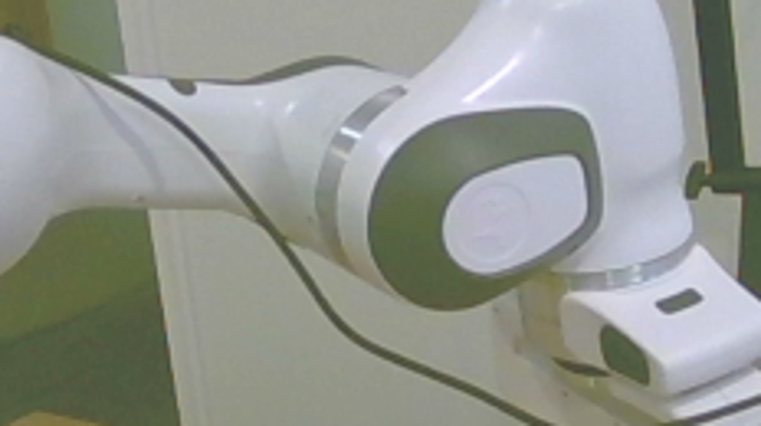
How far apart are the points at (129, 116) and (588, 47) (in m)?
0.20
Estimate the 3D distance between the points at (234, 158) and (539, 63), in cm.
15.1
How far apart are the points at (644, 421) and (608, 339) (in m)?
0.06
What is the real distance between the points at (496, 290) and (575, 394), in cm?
14.6
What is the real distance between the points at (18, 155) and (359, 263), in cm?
16.9
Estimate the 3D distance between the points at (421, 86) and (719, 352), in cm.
17.1
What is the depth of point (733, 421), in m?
0.56
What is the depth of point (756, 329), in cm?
55.9
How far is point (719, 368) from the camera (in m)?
0.55
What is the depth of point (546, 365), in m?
0.69
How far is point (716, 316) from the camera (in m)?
0.57
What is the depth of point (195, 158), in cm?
60.5
